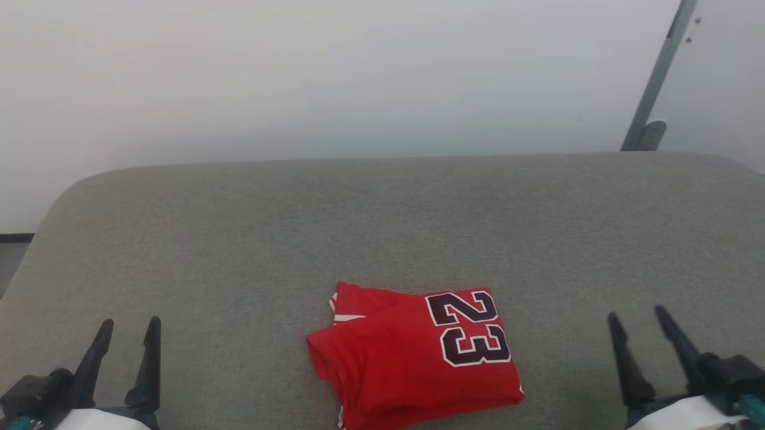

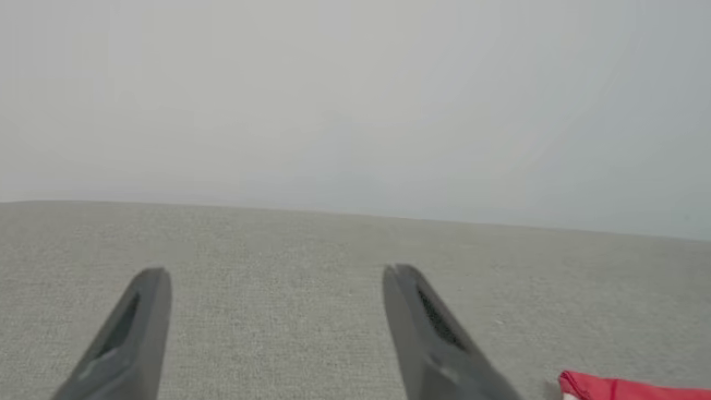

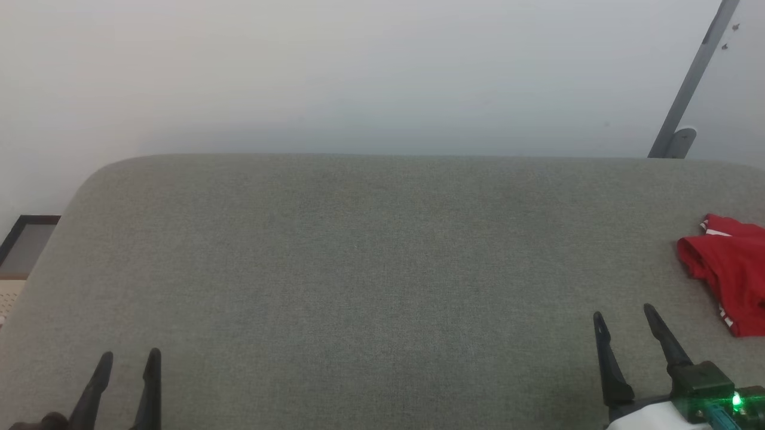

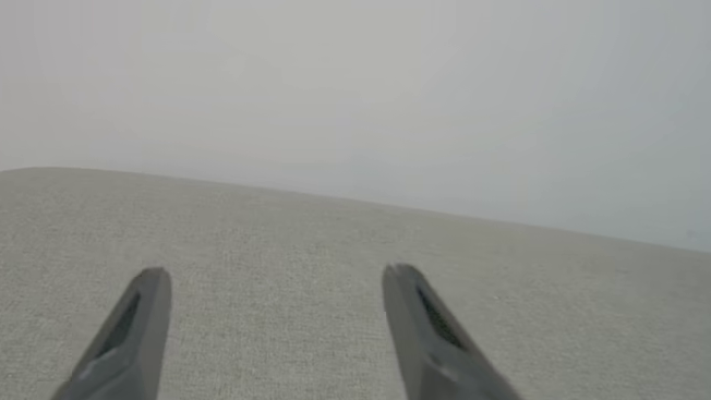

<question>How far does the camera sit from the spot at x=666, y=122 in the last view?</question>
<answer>70.7 centimetres</answer>
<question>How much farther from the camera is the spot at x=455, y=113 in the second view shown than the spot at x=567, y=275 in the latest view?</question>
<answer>22.0 centimetres</answer>
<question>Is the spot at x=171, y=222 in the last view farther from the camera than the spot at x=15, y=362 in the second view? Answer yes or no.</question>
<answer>yes</answer>
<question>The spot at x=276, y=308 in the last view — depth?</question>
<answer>32.7 centimetres</answer>
